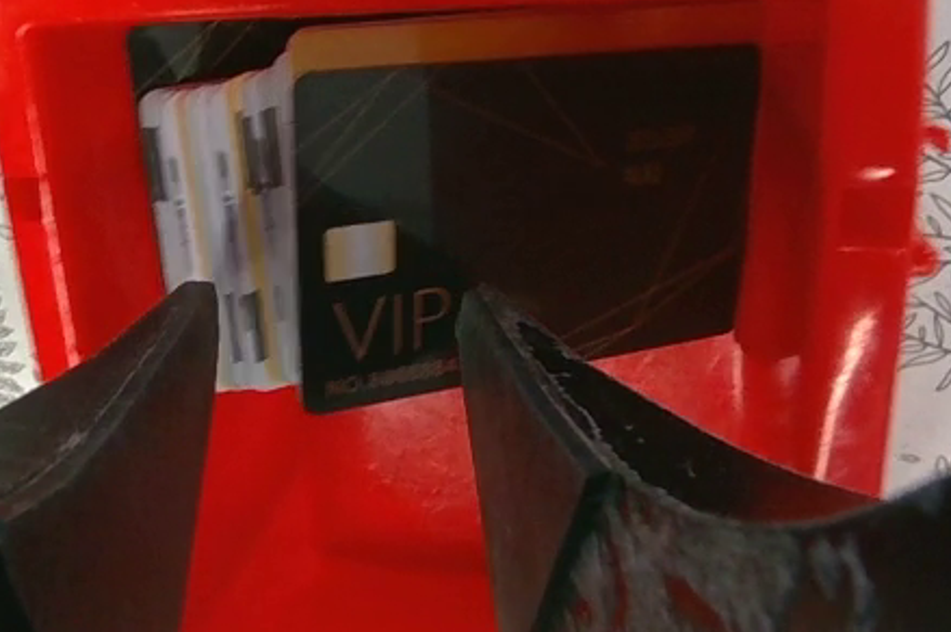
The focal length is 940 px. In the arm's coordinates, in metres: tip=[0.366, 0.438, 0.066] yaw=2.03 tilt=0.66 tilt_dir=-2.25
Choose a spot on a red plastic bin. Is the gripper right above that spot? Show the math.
Red plastic bin: pixel (336, 589)
Spot straight below the gripper: (337, 298)
Offset right in the picture ≈ -0.017 m
Offset up in the picture ≈ -0.097 m
Picture right, in the arm's axes = (cos(yaw), sin(yaw)) = (cos(2.03), sin(2.03)) = (-0.443, 0.896)
Picture up, in the arm's axes = (-sin(yaw), cos(yaw)) = (-0.896, -0.443)
Move = offset right × picture right + offset up × picture up = -0.017 × (-0.443, 0.896) + (-0.097) × (-0.896, -0.443) = (0.094, 0.028) m
New position = tip + move = (0.366, 0.438) + (0.094, 0.028) = (0.460, 0.466) m
Distance to move = √(0.094² + 0.028²) = 0.098 m
Lined up (within 0.02 m)? 0.098 ≥ 0.02, so no
